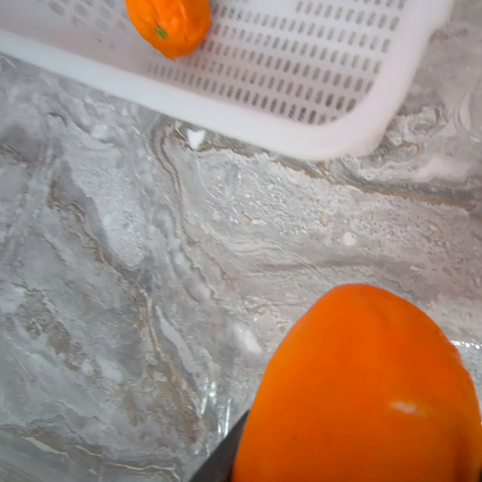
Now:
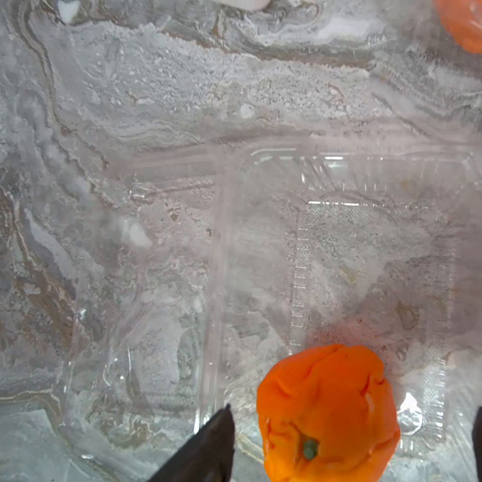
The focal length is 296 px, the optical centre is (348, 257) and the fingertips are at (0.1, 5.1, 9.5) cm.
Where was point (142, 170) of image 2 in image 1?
[255, 284]
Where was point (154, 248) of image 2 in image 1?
[263, 355]
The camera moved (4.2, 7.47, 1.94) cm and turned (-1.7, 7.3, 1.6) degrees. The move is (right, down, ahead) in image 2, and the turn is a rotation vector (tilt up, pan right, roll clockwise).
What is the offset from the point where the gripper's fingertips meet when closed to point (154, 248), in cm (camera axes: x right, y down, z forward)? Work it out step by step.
In image 1: (263, 355)
Lens distortion: small, but non-square pixels can throw off triangulation
Depth: about 21.0 cm
Right of the camera = (x - centre x) * depth / focal length = (154 - 348) * 21.0 / 296 = -13.8 cm
Down from the camera = (y - centre y) * depth / focal length = (248 - 257) * 21.0 / 296 = -0.6 cm
Offset = (right, down, depth) - fingertips = (-13.8, -0.6, 21.0) - (0.1, 5.1, 9.5) = (-13.9, -5.7, 11.5) cm
Is that point where the fingertips would close? no
